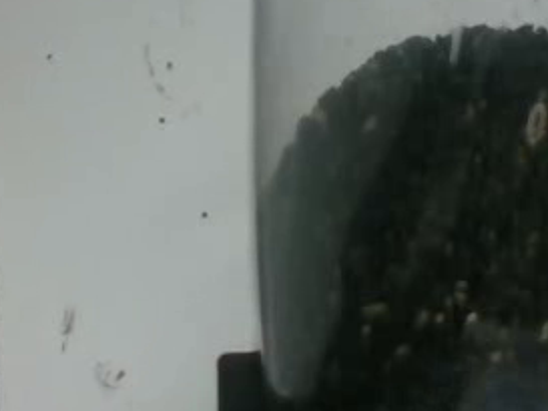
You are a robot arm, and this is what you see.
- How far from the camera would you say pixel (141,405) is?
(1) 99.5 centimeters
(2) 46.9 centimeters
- (2) 46.9 centimeters
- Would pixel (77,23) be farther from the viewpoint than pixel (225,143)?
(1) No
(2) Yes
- (2) Yes
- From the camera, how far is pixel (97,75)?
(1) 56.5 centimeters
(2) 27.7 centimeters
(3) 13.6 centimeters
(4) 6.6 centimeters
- (1) 56.5 centimeters
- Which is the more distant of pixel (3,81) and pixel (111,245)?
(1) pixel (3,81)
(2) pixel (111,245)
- (1) pixel (3,81)
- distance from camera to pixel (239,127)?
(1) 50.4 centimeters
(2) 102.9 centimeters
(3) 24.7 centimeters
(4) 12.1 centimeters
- (1) 50.4 centimeters
